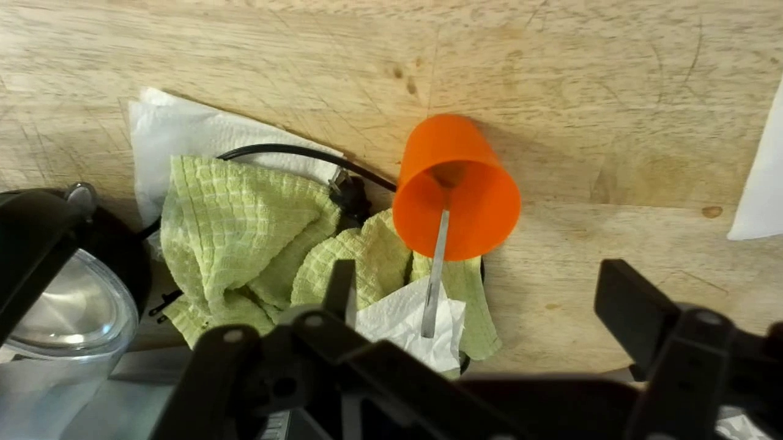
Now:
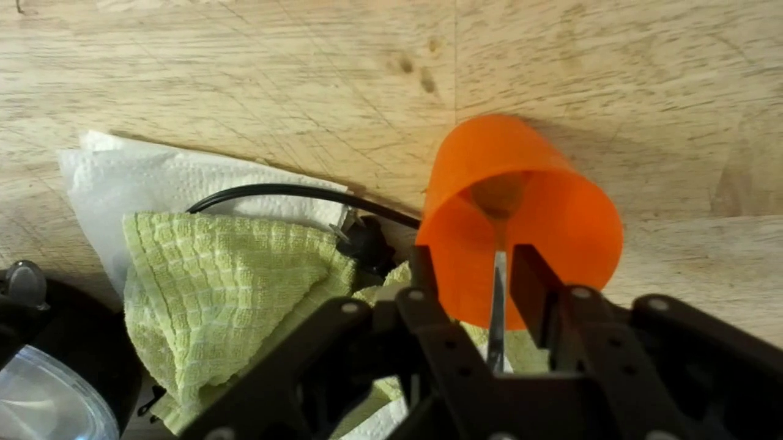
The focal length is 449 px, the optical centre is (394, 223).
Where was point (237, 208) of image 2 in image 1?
[257, 159]
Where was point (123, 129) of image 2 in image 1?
[174, 89]
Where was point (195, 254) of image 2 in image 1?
[226, 191]
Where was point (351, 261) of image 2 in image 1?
[338, 209]
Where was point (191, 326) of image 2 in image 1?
[215, 244]
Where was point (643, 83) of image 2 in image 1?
[554, 107]
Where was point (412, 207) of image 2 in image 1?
[387, 173]
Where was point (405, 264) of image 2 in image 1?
[379, 214]
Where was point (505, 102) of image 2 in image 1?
[462, 108]
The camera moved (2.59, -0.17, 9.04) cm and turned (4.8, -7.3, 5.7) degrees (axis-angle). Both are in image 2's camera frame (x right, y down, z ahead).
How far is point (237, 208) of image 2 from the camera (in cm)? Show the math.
In image 1: (257, 159)
Lens distortion: small
Without the rotation = (257, 159) rotated by (-4.8, 7.3, -5.7) degrees = (315, 209)
Parallax in x = 315 - 237 = 78 px
Pixels from centre = 315 - 394 = -79 px
Depth = (focal length * move right - pixels from centre * move ahead) / parallax = (449 * 2.59 - (-79) * 9.04) / 78 = (1162.91 - (-714.16)) / 78 = 1877.07 / 78 = 24.1 cm
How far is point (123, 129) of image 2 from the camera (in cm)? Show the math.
In image 1: (174, 89)
Lens distortion: small
Without the rotation = (174, 89) rotated by (-4.8, 7.3, -5.7) degrees = (235, 153)
Parallax in x = 235 - 123 = 112 px
Pixels from centre = 235 - 394 = -159 px
Depth = (focal length * move right - pixels from centre * move ahead) / parallax = (449 * 2.59 - (-159) * 9.04) / 112 = (1162.91 - (-1437.36)) / 112 = 2600.27 / 112 = 23.2 cm
